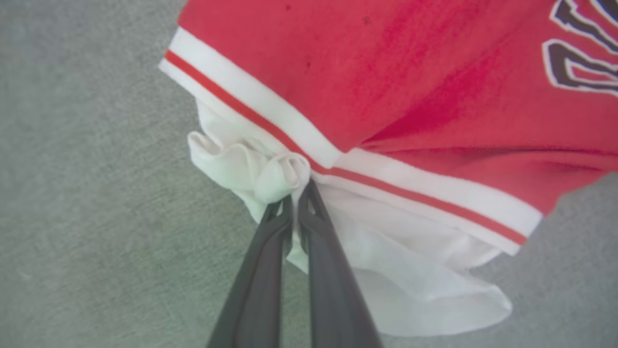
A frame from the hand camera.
Operator: More than 8 inches between the camera and the point at (552, 227)? True or false?
Robot: False.
Operator: How far is the point at (410, 111) from me, looking through this camera, in inches?
Robot: 4 inches.
Operator: How far from the camera would you say the point at (340, 163) is, in inches?
Robot: 4 inches.
Operator: Estimate depth: the point at (363, 142). [inches]
Robot: 4 inches.
